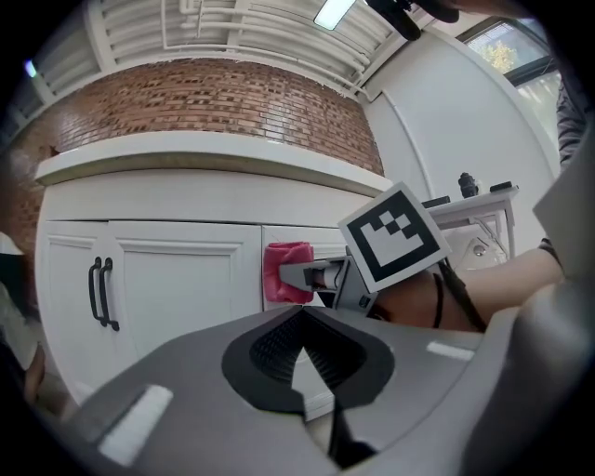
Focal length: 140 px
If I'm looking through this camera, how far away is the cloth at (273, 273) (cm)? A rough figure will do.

Roughly 20 cm from the viewpoint.

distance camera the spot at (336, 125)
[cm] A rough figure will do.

About 104 cm from the camera.

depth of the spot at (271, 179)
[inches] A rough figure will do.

It's about 10 in away.

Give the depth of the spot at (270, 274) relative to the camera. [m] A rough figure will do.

The spot at (270, 274) sits about 0.21 m away.

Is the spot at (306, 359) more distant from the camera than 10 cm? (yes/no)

yes

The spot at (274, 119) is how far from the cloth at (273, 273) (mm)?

Somewhere around 1080 mm.

